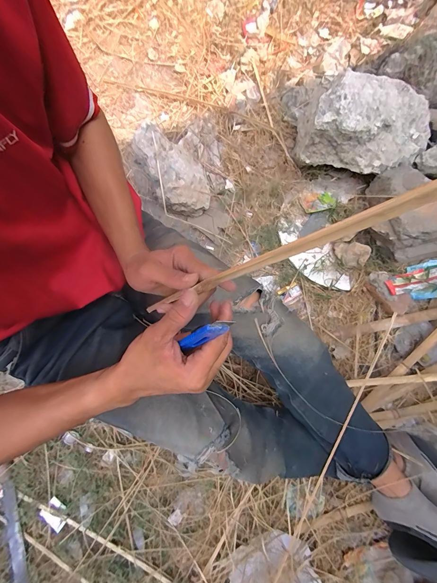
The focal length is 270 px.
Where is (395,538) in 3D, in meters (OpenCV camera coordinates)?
(0.394, 0.550, 0.602)

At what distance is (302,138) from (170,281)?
703 millimetres

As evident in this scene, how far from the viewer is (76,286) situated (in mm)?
380

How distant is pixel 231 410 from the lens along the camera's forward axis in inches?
19.48

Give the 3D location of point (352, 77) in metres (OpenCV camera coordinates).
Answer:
(0.346, -0.555, 0.700)

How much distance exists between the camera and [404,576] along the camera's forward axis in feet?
2.01

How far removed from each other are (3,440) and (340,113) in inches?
34.71

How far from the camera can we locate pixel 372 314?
2.543 ft

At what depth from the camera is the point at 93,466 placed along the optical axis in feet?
2.16

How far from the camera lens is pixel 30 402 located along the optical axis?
29.3 cm

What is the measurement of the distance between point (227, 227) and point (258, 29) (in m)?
0.72

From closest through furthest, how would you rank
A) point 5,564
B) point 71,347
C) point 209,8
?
point 71,347 → point 5,564 → point 209,8

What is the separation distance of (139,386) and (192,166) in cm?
72.5

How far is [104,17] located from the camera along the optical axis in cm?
92.5

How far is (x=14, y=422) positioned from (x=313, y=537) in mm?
724

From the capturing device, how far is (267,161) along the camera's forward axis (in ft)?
2.91

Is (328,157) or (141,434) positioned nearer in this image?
(141,434)

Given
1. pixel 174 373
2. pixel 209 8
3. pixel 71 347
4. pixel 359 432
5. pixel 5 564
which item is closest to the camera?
pixel 174 373

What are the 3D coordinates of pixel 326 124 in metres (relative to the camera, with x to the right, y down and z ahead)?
(0.273, -0.423, 0.684)

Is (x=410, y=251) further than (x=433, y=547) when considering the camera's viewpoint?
Yes

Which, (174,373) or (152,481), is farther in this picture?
(152,481)

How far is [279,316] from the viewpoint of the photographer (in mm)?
483

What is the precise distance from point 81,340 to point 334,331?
0.65 meters
